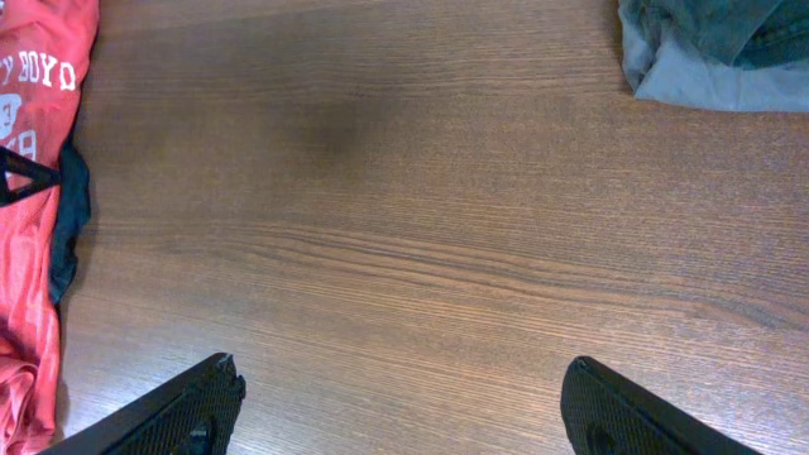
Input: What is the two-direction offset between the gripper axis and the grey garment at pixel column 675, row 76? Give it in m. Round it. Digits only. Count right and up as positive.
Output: (0.20, 0.05)
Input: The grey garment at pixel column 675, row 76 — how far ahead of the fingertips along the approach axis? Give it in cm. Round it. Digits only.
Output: 24
